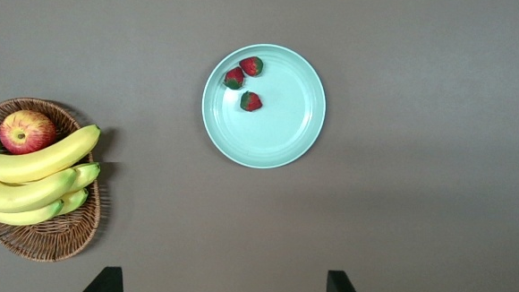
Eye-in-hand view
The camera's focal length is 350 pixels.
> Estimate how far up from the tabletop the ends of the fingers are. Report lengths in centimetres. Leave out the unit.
43.6
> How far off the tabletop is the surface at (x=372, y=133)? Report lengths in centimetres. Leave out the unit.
0.0
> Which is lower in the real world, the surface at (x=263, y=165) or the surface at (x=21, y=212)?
surface at (x=263, y=165)
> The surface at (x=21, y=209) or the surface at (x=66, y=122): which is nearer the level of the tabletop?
surface at (x=66, y=122)
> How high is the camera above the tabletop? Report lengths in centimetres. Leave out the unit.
59.0
